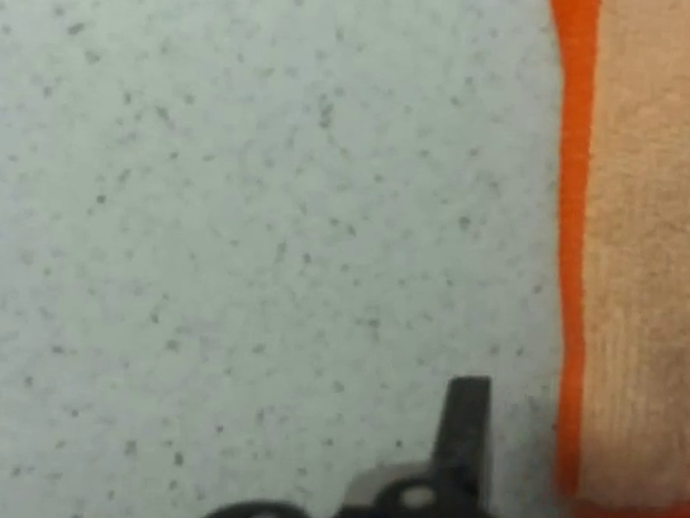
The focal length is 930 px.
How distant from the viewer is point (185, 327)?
194mm

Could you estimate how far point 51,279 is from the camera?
199mm

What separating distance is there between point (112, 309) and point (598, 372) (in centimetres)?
9.7

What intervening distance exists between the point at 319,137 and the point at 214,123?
2.0 cm

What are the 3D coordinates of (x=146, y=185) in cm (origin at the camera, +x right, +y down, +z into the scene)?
(-3.8, -1.4, 19.3)

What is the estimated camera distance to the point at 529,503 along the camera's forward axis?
7.19 inches

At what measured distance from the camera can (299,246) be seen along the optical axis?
7.41 inches

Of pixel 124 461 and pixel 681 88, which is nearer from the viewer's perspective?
pixel 681 88

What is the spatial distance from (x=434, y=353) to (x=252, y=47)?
69 millimetres

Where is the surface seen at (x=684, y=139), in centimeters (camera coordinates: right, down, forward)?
(6.4, -2.3, 17.1)

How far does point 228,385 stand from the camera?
0.193m

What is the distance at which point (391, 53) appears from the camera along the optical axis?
182mm

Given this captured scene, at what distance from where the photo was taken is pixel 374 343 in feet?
0.612

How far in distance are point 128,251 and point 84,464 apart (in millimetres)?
45

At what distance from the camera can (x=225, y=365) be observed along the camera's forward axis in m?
0.193

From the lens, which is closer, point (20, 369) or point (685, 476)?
point (685, 476)

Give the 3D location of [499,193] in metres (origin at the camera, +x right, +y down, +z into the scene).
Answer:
(0.030, -0.013, 0.179)

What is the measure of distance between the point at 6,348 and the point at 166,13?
7.4 cm

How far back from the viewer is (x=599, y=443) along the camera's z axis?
17.9cm

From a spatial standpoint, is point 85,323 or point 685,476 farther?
point 85,323

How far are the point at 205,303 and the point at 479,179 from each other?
0.060 meters
